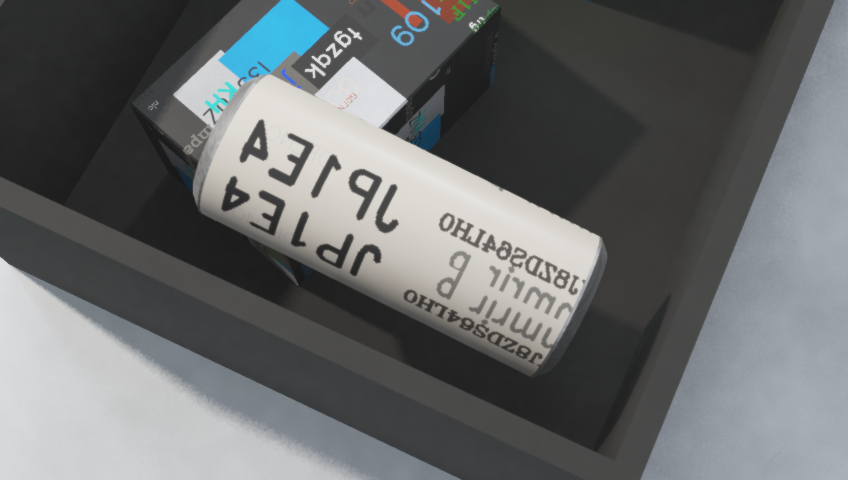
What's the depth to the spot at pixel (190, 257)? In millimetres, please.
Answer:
about 473 mm
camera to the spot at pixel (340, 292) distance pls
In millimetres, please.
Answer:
about 467 mm
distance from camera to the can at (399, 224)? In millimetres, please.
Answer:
about 360 mm
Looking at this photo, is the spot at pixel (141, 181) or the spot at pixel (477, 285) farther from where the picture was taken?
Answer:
the spot at pixel (141, 181)
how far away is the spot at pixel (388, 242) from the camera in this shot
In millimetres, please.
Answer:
about 361 mm
